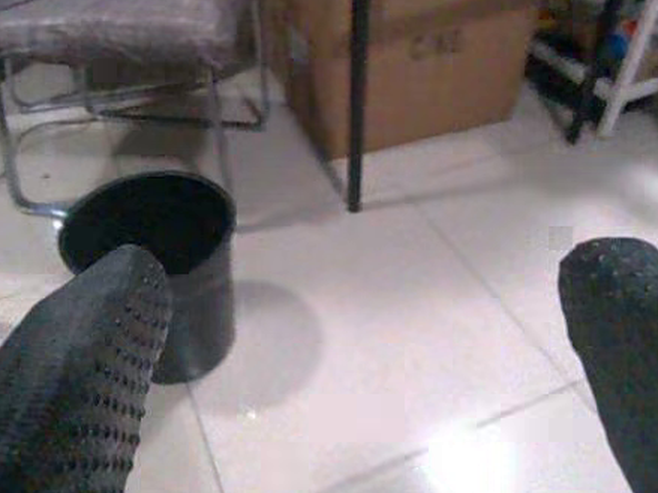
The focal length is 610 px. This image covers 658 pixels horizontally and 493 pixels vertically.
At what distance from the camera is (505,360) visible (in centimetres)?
93.1

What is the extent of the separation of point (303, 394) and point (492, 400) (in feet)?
0.892

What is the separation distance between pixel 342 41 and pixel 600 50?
0.506 m

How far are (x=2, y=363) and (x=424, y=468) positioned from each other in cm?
82.7

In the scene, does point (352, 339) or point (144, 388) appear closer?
point (144, 388)

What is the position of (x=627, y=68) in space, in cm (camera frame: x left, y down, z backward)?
(-58.0, -34.7, -118.3)

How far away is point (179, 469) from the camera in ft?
2.691

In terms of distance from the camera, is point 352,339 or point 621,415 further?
point 352,339

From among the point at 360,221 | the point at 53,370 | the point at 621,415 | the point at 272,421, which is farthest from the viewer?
the point at 360,221

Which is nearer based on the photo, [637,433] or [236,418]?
[637,433]

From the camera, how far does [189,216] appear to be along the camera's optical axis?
913 mm

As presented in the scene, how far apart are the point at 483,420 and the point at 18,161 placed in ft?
3.424

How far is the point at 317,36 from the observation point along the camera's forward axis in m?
1.117

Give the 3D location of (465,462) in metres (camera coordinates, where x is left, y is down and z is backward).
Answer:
(-0.182, 0.289, -0.830)

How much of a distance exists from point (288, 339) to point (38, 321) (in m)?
0.893

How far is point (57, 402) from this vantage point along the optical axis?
62mm

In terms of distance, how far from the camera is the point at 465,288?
3.344ft

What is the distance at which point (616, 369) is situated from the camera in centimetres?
8.4

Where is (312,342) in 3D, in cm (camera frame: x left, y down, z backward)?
(2.6, 14.9, -95.0)

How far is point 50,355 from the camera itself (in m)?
0.066

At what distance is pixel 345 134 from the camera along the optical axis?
1.210 meters

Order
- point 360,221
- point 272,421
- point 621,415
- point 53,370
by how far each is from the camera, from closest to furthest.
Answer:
point 53,370 → point 621,415 → point 272,421 → point 360,221
